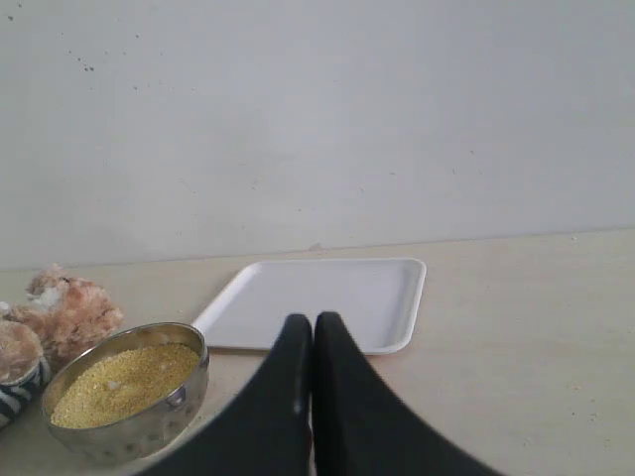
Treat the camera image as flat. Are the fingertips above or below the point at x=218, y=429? above
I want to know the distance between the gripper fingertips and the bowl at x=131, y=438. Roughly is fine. about 0.32 m
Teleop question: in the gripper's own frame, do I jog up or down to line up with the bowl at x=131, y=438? down
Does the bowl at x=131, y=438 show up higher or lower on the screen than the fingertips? lower
